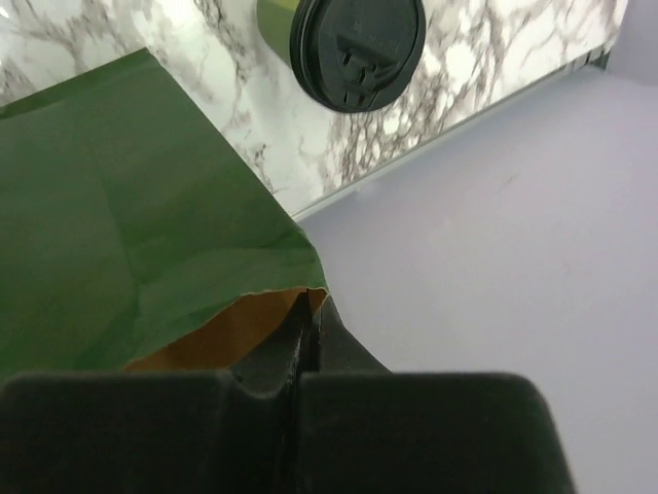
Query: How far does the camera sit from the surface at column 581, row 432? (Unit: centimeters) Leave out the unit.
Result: 29.8
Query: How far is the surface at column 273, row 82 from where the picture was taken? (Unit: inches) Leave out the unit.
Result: 13.5
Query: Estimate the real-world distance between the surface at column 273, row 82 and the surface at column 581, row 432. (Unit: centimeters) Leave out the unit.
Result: 36.8
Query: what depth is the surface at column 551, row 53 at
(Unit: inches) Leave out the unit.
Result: 19.4
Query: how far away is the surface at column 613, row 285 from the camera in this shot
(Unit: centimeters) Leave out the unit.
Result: 36.7
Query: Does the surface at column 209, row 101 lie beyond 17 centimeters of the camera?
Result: yes
